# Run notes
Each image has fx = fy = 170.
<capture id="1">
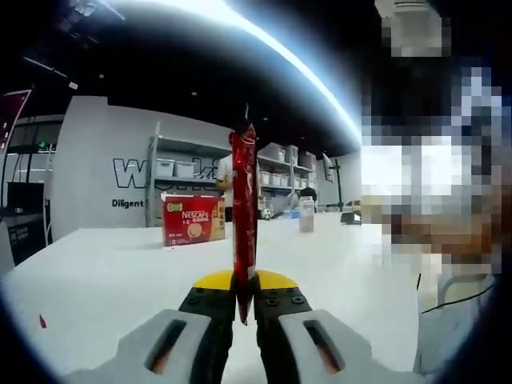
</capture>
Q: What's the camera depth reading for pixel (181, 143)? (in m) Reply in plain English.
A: Around 2.29m.
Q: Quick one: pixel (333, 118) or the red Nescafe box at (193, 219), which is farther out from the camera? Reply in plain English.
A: The farther one is pixel (333, 118).
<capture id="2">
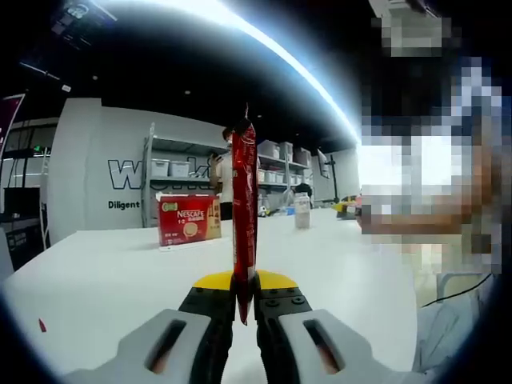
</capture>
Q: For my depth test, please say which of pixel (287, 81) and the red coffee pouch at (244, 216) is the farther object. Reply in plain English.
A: It's pixel (287, 81).
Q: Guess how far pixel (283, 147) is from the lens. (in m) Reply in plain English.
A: 4.09m or so.
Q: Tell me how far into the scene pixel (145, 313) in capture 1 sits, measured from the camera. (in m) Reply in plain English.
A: Close to 0.14m.
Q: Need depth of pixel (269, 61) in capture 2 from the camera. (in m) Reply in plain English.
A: About 1.84m from the camera.
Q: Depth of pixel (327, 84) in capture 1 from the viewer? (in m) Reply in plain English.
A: 2.21m from the camera.
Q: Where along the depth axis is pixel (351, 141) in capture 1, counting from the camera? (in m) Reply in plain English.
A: 4.41m, roughly.
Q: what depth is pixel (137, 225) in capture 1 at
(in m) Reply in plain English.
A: The depth is 2.19m.
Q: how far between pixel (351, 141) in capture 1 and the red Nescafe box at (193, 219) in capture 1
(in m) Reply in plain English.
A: Around 5.44m.
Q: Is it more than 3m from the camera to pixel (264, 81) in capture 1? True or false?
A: false
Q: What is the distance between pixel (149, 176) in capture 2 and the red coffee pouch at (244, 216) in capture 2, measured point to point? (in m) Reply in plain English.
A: Roughly 2.14m.
